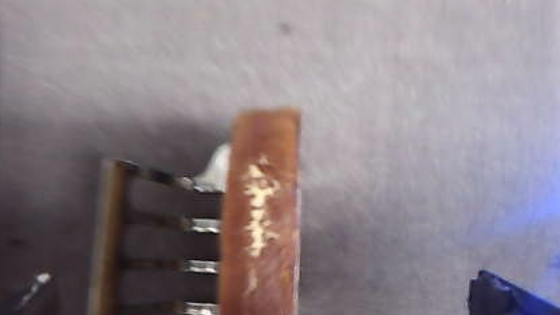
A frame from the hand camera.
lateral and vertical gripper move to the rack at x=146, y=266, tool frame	2.3 in to the left; 2.8 in down
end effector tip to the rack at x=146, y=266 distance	6.6 in
